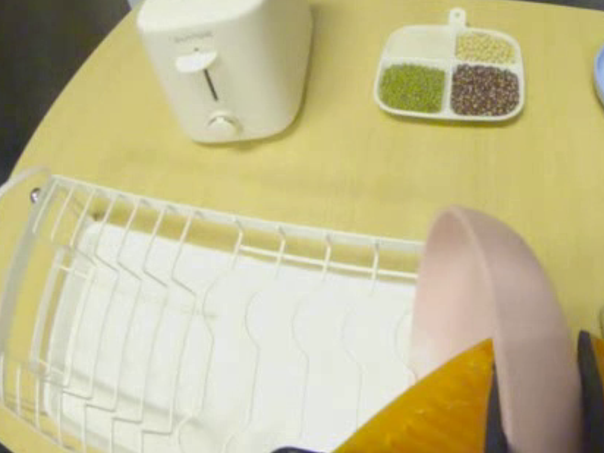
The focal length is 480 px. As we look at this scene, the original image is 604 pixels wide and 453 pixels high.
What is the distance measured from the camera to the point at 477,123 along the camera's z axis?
44.5 cm

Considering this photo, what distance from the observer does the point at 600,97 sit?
40.9 centimetres

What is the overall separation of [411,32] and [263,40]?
232 mm

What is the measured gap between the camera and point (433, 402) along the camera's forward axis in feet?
0.366

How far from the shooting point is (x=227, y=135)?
473 millimetres

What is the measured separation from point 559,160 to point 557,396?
376 millimetres

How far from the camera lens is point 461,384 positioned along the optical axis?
0.116 metres

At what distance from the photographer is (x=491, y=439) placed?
0.090 m

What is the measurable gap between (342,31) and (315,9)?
0.080 m

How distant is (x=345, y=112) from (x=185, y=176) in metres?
0.187

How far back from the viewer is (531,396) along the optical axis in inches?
3.78

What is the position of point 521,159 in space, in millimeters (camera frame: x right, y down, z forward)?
(205, -73, 412)

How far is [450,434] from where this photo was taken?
97 millimetres

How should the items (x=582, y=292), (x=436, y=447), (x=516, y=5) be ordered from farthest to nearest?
(x=516, y=5)
(x=582, y=292)
(x=436, y=447)

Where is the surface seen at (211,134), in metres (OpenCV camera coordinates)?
(-0.098, -0.098, 0.480)

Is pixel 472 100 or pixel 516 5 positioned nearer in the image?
pixel 472 100

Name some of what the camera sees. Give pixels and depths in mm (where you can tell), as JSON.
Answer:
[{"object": "white toaster", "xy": [226, 37], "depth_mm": 377}, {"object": "white wire dish rack", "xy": [163, 330]}, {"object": "wooden table", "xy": [573, 198], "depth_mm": 377}, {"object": "pink plate", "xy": [485, 289]}]

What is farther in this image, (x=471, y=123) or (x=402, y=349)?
(x=471, y=123)
